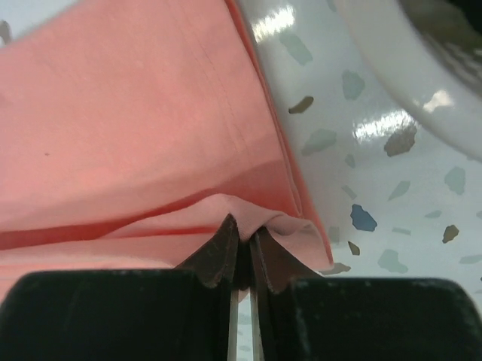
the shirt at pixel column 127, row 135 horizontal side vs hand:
Left.
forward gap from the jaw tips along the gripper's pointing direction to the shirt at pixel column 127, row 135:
5.6 cm.
